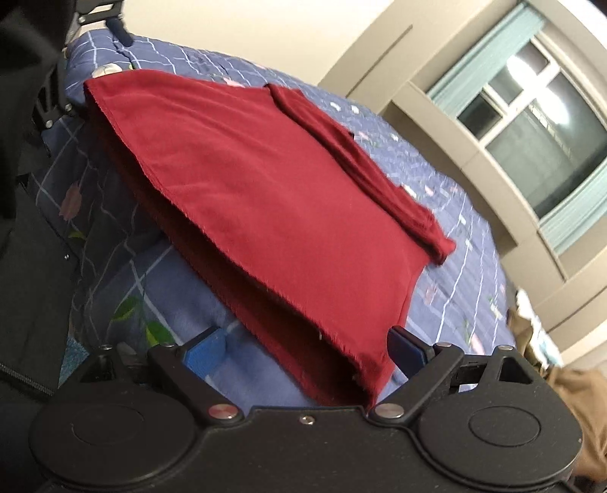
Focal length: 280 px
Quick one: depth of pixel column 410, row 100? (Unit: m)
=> About 1.701m.
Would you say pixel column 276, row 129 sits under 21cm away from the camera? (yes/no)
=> No.
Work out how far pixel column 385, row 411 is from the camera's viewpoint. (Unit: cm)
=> About 5.6cm.
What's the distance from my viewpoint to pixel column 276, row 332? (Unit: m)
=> About 0.154m.
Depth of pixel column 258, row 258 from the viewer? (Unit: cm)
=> About 17.1cm.
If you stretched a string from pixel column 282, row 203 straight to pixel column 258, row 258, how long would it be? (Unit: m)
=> About 0.076m.
